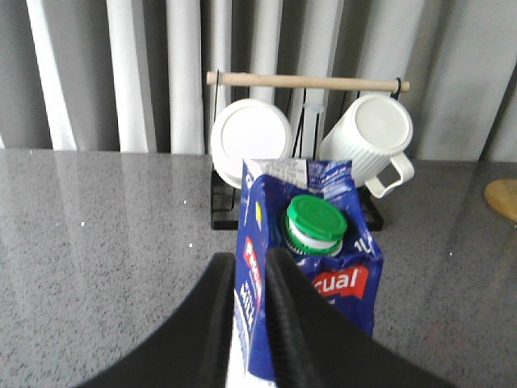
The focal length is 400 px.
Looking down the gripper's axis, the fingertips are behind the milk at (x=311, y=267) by 62 millimeters.
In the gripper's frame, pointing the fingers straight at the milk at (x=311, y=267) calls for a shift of 26 millimeters right and 33 millimeters down.
